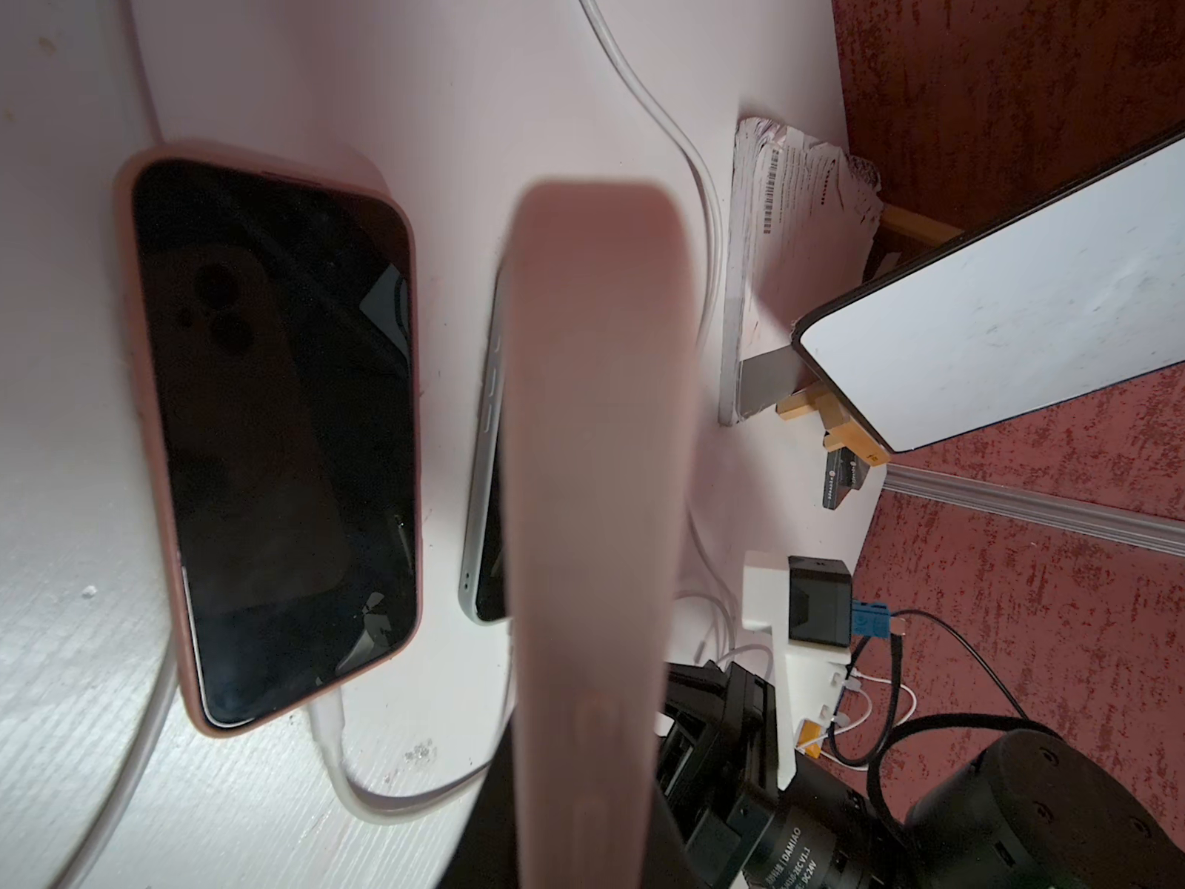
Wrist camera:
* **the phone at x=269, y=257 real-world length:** 5.9 in
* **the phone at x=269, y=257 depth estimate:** 5.2 in
